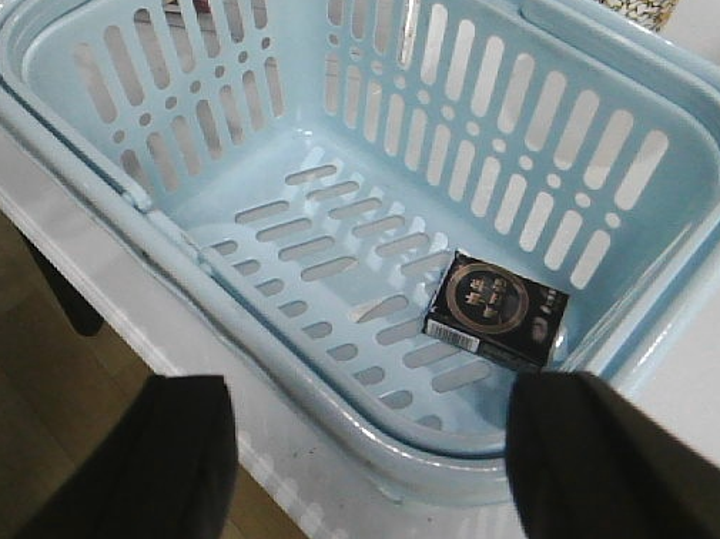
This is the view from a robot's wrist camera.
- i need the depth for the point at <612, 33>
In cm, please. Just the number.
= 31.6
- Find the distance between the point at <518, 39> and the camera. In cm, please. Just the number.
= 34.7
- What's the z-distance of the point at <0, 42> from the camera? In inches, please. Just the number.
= 12.0
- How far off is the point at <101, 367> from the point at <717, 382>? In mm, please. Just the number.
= 1079
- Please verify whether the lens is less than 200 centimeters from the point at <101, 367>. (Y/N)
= Y
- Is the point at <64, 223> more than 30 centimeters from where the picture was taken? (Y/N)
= Y
